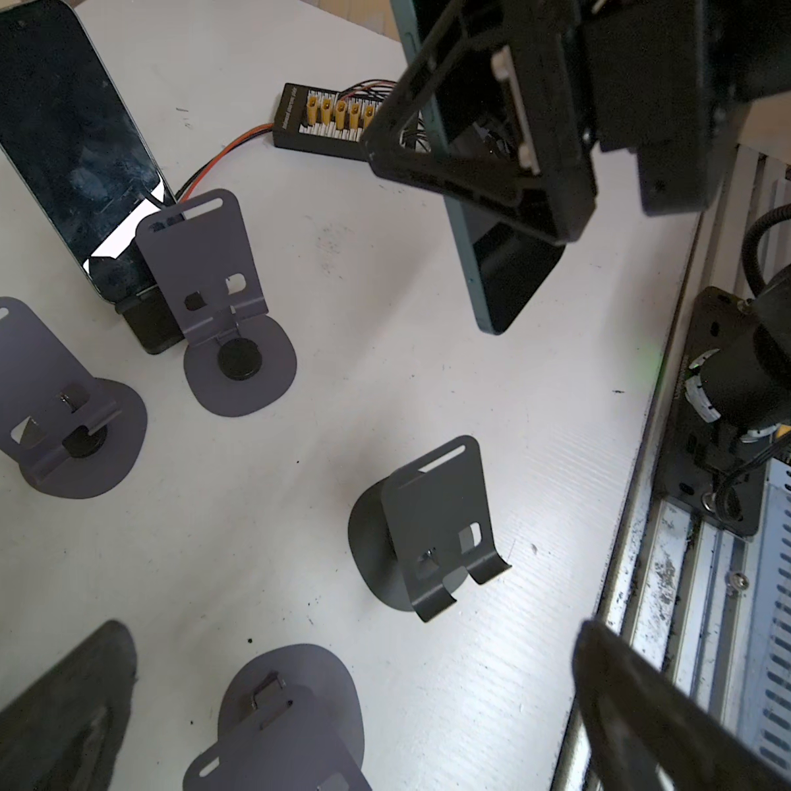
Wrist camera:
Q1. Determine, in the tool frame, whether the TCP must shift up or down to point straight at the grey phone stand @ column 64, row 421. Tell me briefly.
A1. It's down.

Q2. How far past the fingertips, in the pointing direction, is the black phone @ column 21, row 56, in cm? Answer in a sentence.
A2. The fingertips would come level with the black phone @ column 21, row 56 after a forward move of 22.6 centimeters.

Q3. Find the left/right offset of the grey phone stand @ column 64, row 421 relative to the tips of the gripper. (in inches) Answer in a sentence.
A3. The lateral offset of the grey phone stand @ column 64, row 421 from the gripper fingertips is 6.7 inches to the left.

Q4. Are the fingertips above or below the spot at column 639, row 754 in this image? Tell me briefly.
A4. The fingertips appear above the spot at column 639, row 754 in the image.

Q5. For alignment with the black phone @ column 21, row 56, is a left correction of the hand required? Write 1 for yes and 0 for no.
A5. 1

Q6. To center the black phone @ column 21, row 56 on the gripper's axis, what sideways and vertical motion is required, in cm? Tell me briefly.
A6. Go 18.0 centimeters to the left and 13.2 centimeters up.

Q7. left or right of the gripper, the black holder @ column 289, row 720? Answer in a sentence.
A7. In this image, the black holder @ column 289, row 720 sits on the gripper's left.

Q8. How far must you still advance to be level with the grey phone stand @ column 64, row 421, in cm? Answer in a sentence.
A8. The grey phone stand @ column 64, row 421 lies ahead of the gripper tips, along the gripper axis, by 16.2 centimeters.

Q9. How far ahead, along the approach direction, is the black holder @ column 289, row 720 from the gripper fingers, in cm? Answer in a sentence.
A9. Only counting the approach direction, the black holder @ column 289, row 720 is forward of the fingertip plane by 4.3 centimeters.

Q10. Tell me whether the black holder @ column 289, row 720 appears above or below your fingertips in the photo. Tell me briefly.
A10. The black holder @ column 289, row 720 appears below the fingertips in the photo.

